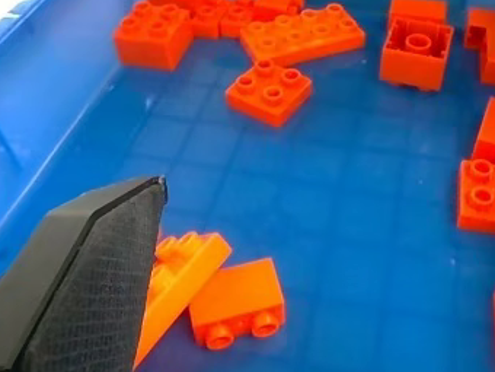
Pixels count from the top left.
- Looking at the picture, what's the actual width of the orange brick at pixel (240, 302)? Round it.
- 3 centimeters
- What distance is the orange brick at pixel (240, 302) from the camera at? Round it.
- 18 centimeters
